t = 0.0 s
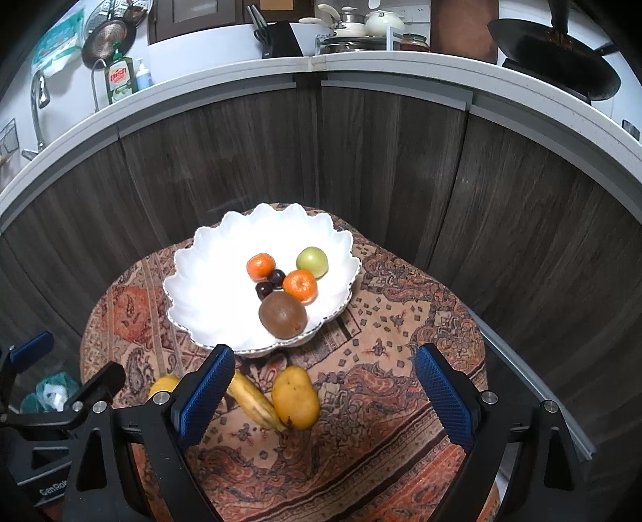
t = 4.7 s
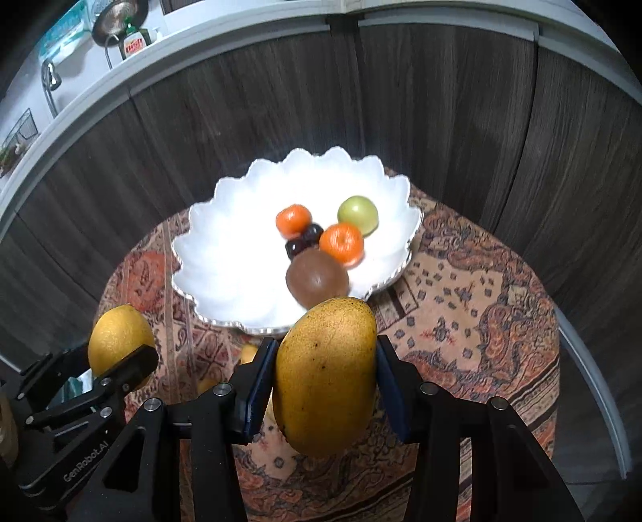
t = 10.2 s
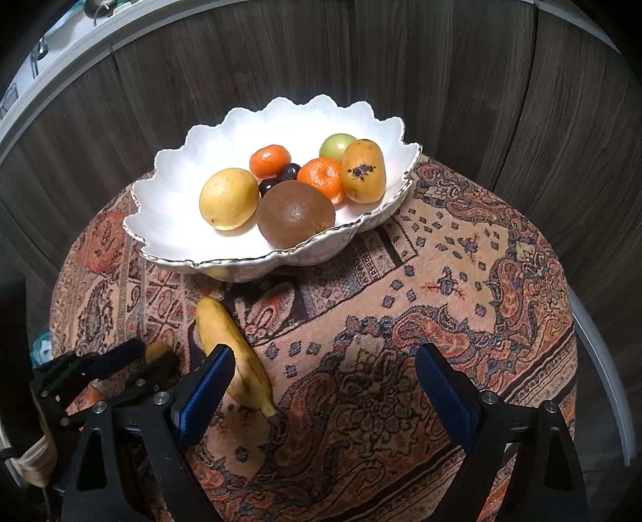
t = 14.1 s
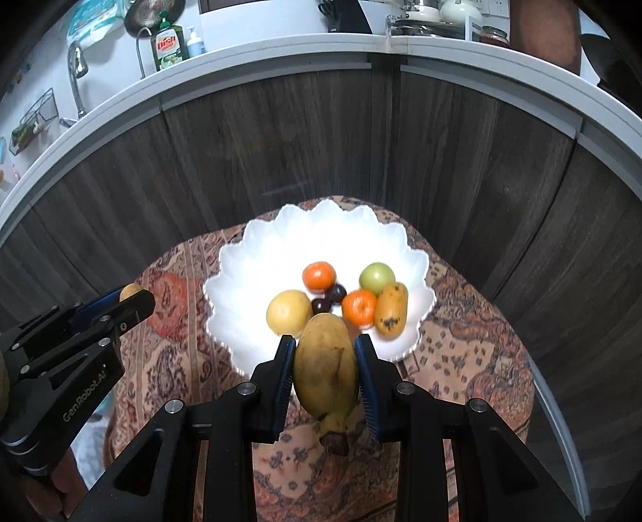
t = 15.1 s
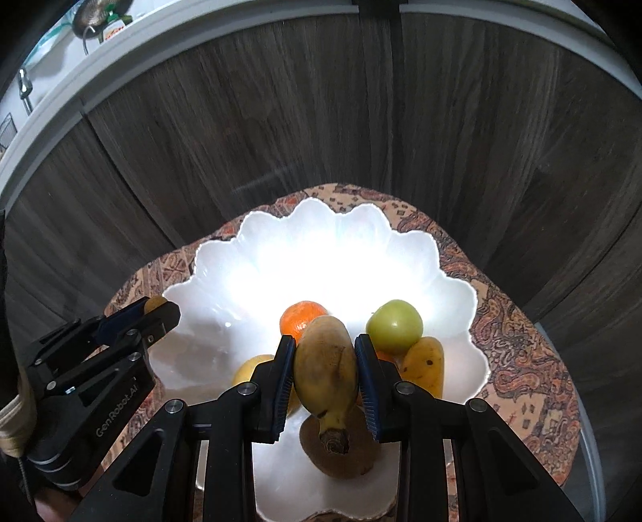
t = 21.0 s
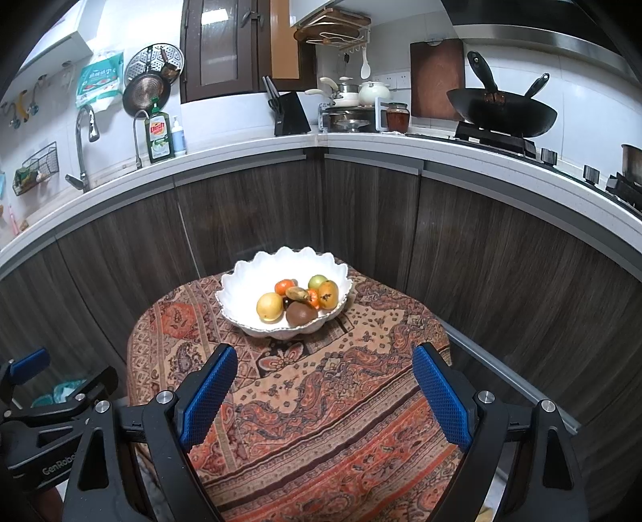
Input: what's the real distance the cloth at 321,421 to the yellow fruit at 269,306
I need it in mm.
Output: 238
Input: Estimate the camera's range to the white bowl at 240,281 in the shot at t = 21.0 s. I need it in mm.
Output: 559
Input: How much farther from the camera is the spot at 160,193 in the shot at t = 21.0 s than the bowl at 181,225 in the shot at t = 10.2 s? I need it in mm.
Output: 297
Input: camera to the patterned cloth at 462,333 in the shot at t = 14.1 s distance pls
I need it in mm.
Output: 295
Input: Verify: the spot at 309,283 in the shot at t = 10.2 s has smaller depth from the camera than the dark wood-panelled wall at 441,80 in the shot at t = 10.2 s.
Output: yes
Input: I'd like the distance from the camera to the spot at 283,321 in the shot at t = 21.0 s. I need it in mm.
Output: 496
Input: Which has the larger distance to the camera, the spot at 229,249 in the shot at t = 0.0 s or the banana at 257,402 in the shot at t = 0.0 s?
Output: spot at 229,249 in the shot at t = 0.0 s
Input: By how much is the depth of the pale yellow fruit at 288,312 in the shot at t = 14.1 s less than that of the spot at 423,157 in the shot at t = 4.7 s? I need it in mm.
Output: 109
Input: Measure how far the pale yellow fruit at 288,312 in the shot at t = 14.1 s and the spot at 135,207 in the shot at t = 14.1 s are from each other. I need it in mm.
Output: 410
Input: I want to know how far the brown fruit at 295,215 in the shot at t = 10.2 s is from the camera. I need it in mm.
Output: 165
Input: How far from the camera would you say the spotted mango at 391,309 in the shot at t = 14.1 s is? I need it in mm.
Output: 255
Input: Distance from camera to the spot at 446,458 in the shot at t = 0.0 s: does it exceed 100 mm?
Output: yes
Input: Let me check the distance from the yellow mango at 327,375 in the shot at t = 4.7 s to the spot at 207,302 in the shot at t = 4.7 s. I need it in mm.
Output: 181
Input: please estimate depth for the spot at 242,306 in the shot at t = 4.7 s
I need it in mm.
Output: 257
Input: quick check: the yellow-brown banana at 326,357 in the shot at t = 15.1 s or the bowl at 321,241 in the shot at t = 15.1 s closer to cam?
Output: yellow-brown banana
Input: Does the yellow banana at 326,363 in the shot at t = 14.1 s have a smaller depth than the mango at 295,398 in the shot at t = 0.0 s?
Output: yes
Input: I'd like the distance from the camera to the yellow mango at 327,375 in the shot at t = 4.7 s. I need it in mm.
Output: 94
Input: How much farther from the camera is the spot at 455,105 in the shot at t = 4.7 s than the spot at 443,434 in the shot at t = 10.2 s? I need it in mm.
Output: 133
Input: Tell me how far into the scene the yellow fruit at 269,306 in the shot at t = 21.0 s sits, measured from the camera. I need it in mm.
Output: 469
